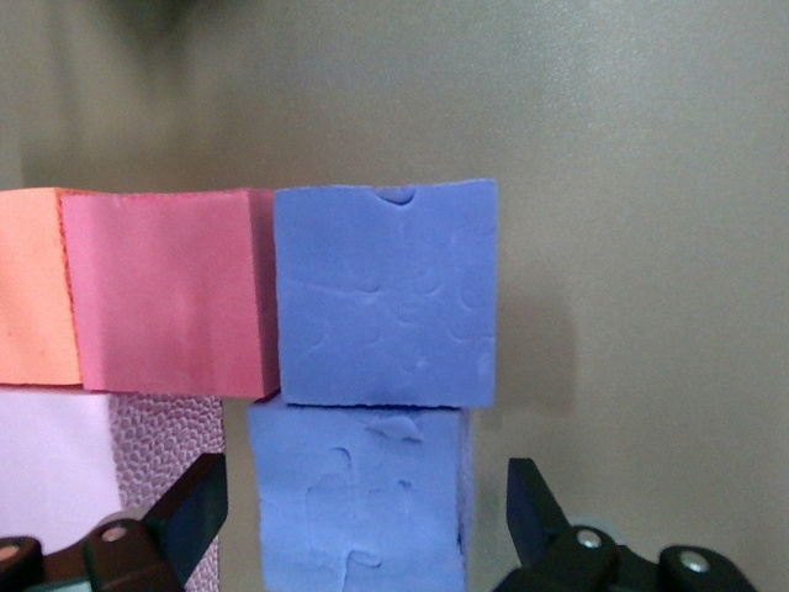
Suppose the orange block near x=37, y=321 is dragged straight away from the pink block near x=170, y=270. Which way does it move in the camera's view, right or left?
left

In a left-right flipped copy of this picture, which side would the orange block near x=37, y=321 be on relative to the pink block near x=170, y=270, right or left?
right

